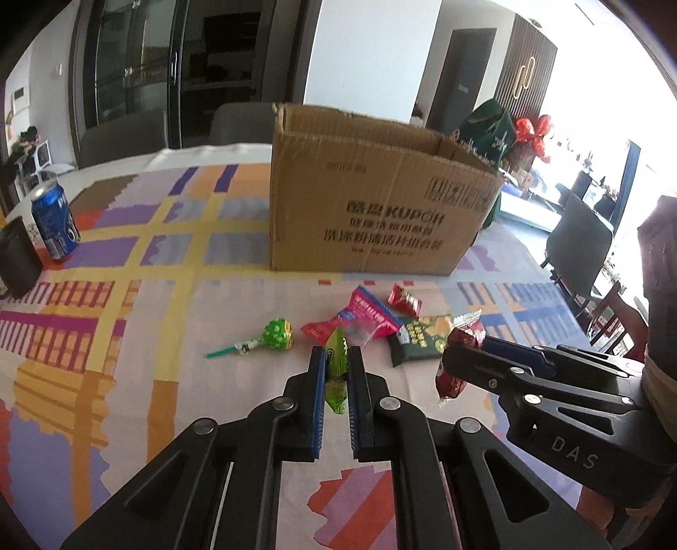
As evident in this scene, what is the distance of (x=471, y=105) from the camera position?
2102 mm

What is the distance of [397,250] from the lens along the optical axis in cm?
27.3

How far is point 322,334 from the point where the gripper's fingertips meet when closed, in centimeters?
8.2

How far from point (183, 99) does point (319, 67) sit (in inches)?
98.21

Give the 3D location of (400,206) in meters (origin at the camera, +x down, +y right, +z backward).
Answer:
(-0.075, 0.061, -0.228)

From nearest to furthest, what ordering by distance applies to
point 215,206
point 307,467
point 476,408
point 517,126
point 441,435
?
point 441,435 → point 307,467 → point 476,408 → point 215,206 → point 517,126

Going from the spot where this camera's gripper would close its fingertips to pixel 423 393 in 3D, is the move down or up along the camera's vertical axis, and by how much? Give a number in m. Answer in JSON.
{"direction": "down", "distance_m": 0.058}

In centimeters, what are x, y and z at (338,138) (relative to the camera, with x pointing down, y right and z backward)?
(-11.3, 0.3, -17.5)

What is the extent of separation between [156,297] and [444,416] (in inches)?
11.78

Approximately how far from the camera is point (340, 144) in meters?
0.18

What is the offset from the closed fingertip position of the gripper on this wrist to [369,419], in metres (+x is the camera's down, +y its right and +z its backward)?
(0.004, 0.010, 0.062)

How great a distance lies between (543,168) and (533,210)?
0.60 m

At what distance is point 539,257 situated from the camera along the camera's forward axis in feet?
6.63

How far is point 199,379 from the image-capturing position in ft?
0.59

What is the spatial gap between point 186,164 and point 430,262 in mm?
527

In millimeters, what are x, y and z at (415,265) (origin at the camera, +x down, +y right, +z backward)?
(-26, 95, -296)

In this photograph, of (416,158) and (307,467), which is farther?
(416,158)

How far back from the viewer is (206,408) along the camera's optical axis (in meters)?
0.17

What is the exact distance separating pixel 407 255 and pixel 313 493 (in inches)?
9.76

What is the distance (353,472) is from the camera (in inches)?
6.04

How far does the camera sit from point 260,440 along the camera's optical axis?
56 millimetres

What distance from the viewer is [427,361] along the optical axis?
0.23m

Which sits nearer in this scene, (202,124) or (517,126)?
(517,126)

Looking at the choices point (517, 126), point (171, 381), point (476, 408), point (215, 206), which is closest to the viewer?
point (171, 381)

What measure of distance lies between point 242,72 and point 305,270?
3.42m

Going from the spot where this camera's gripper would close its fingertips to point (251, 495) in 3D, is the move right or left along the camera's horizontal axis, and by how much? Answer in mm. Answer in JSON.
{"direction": "left", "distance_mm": 17}

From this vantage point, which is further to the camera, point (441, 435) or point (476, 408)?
point (476, 408)
